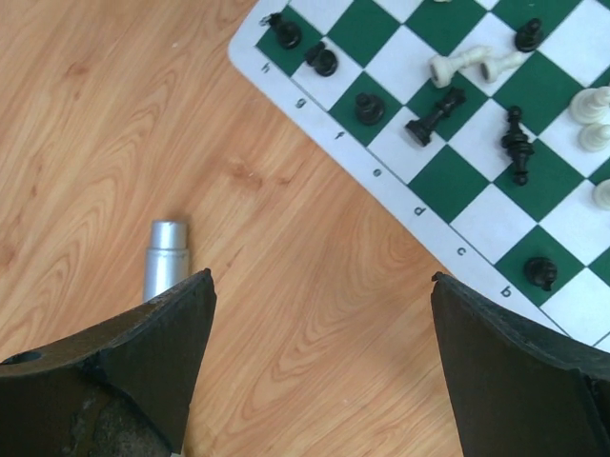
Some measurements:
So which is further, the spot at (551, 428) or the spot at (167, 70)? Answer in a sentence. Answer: When the spot at (551, 428) and the spot at (167, 70) are compared by camera distance, the farther is the spot at (167, 70).
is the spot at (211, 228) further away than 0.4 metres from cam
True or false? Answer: False.
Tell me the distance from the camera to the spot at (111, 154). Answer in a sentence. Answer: Judging by eye, the spot at (111, 154) is 0.347 metres from the camera.
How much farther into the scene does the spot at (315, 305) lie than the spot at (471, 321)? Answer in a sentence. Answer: The spot at (315, 305) is more remote from the camera than the spot at (471, 321) by 0.186 metres.
